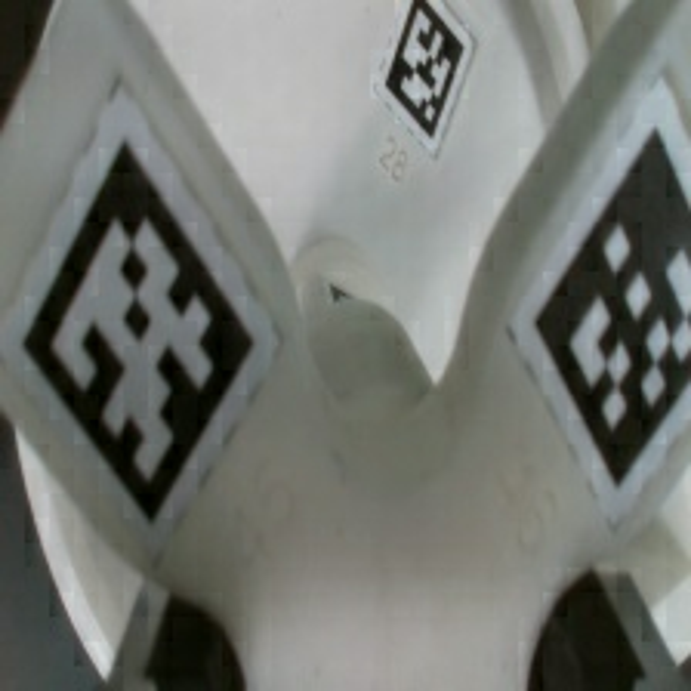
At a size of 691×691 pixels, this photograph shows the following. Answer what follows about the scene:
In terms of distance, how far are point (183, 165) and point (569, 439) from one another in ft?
0.173

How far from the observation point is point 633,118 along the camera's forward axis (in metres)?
0.058

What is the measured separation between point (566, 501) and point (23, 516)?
18.2 centimetres

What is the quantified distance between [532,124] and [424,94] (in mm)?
41

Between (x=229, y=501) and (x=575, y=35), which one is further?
(x=575, y=35)

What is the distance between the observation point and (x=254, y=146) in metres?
0.157

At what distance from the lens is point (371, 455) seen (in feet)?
0.222

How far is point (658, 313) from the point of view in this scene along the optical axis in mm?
63

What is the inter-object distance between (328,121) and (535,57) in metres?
0.076

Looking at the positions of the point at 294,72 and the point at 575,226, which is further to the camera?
the point at 294,72

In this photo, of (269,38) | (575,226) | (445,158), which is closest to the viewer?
(575,226)

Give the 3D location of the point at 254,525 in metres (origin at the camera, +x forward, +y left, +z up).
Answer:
(0.065, 0.013, -0.014)

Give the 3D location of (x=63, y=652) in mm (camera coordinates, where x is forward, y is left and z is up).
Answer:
(181, 107, -65)

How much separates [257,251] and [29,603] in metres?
0.168

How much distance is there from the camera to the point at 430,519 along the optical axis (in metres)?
0.067

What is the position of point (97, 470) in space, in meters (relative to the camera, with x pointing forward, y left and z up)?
(0.061, 0.031, -0.009)

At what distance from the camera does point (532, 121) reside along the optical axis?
0.177 metres

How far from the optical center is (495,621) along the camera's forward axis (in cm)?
7.0

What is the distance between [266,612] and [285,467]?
0.50 inches

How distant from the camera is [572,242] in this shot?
0.060 meters

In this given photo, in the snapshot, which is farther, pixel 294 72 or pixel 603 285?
pixel 294 72

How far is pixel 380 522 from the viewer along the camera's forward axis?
67mm

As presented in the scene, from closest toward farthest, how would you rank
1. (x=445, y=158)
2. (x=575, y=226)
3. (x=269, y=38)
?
(x=575, y=226), (x=269, y=38), (x=445, y=158)
